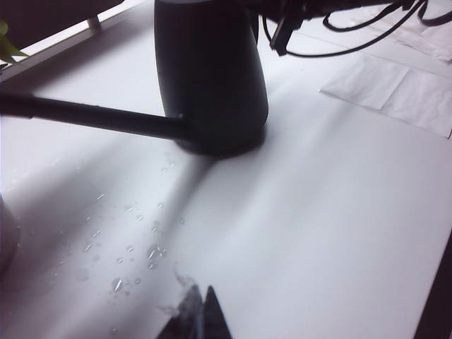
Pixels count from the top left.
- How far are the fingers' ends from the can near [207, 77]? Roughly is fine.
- 296 mm
